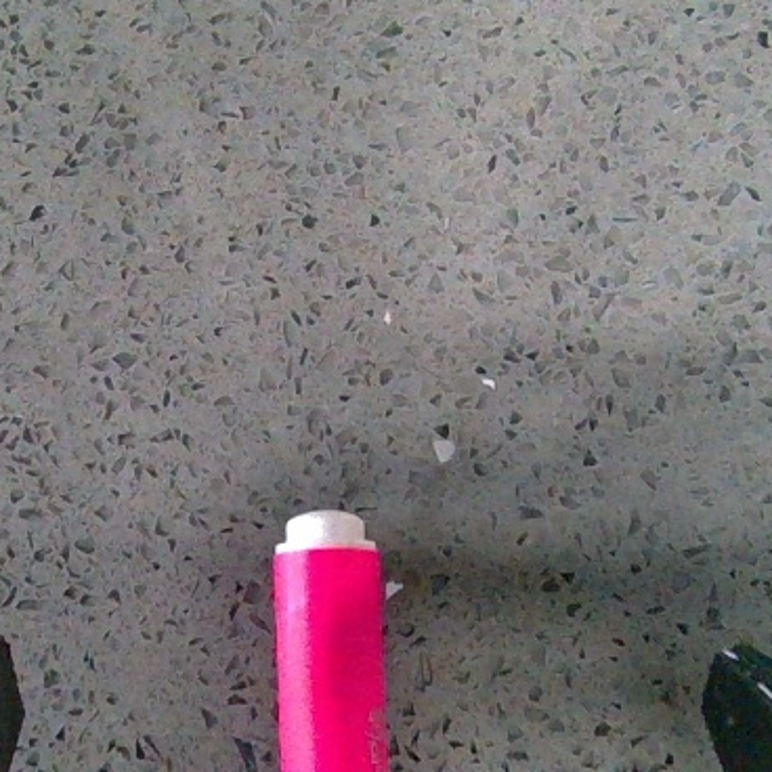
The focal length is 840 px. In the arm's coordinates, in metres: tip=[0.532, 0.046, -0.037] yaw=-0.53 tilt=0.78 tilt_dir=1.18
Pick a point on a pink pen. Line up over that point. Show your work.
Pink pen: at (328, 565)
Going straight down, the gripper lands at: (350, 670)
Offset right in the image ≈ -0.003 m
Offset up in the image ≈ 0.015 m
Image right, in the arm's axes = (cos(yaw), sin(yaw)) = (cos(-0.53), sin(-0.53)) = (0.863, -0.506)
Image up, in the arm's axes = (-sin(yaw), cos(yaw)) = (0.506, 0.863)
Move = offset right × image right + offset up × image up = -0.003 × (0.863, -0.506) + 0.015 × (0.506, 0.863) = (0.005, 0.014) m
New position = tip + move = (0.532, 0.046) + (0.005, 0.014) = (0.537, 0.060) m
Distance to move = √(0.005² + 0.014²) = 0.015 m
Already lined up (within 0.02 m)? 0.015 < 0.02, so yes
